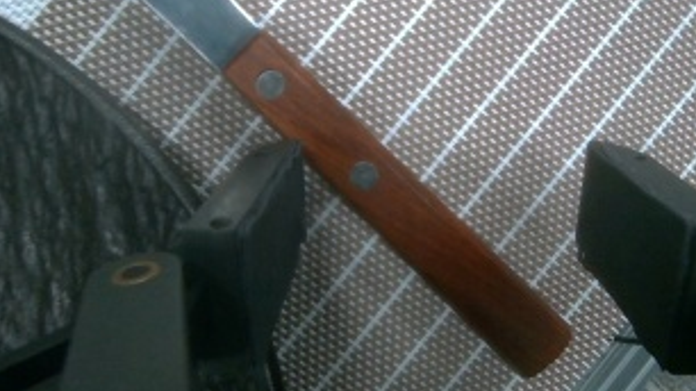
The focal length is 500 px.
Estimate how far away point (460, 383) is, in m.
0.123
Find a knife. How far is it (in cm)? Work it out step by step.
Position in the image: (442, 248)
Endpoints: (271, 123), (315, 78)
Apparent size = √((315 − 271)² + (123 − 78)²) = 63 px
True size ≈ 1.4 cm
Depth = focal length × true size ÷ apparent size = 500 × 1.4 ÷ 63 = 11.1 cm
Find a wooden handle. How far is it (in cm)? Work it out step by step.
Position in the image: (490, 294)
Endpoints: (241, 54), (554, 359)
Apparent size = √((554 − 241)² + (359 − 54)²) = 437 px
True size ≈ 9.9 cm
Depth = focal length × true size ÷ apparent size = 500 × 9.9 ÷ 437 = 11.3 cm
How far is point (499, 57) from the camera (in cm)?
11.8
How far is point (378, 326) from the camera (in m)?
0.120
